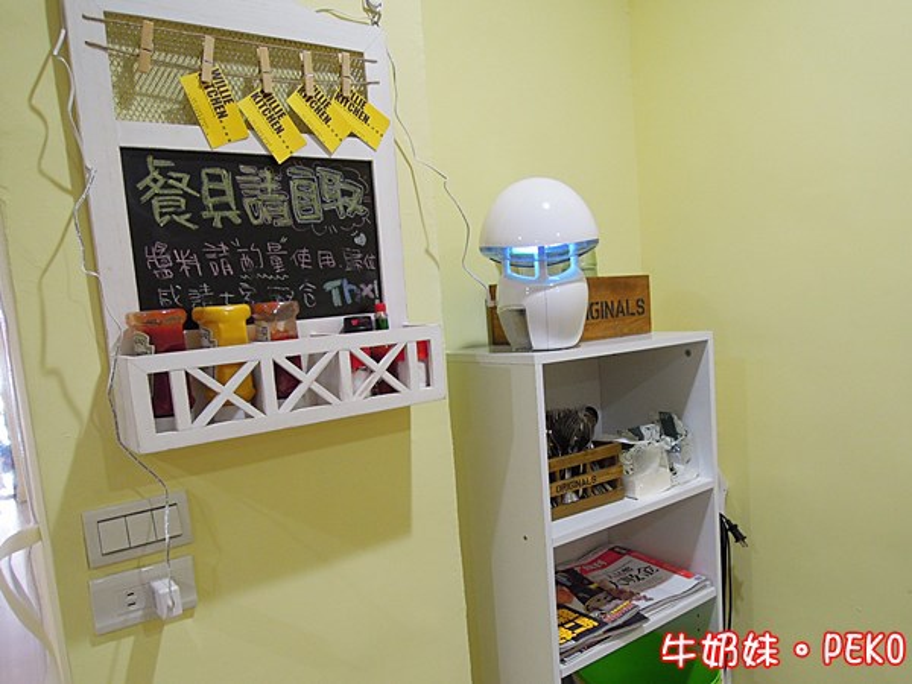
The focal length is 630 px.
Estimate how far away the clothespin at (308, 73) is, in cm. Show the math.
Endpoints: (305, 50), (309, 96)
True span: about 6.4 cm
Span in pixels = sqrt((309 - 305)^2 + (96 - 50)^2) = 46 px
Depth = focal length * true span / span in pixels = 630 * 6.4 / 46 = 87.7 cm
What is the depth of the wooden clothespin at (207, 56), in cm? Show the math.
Endpoints: (209, 35), (206, 83)
True span: about 6.2 cm
Span in pixels = sqrt((209 - 206)^2 + (83 - 35)^2) = 48 px
Depth = focal length * true span / span in pixels = 630 * 6.2 / 48 = 81.4 cm
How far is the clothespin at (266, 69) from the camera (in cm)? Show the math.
Endpoints: (262, 45), (268, 94)
True span: about 6.5 cm
Span in pixels = sqrt((268 - 262)^2 + (94 - 45)^2) = 49 px
Depth = focal length * true span / span in pixels = 630 * 6.5 / 49 = 83.6 cm
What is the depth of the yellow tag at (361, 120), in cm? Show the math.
Endpoints: (333, 97), (384, 137)
True span: about 9.3 cm
Span in pixels = sqrt((384 - 333)^2 + (137 - 97)^2) = 65 px
Depth = focal length * true span / span in pixels = 630 * 9.3 / 65 = 90.1 cm
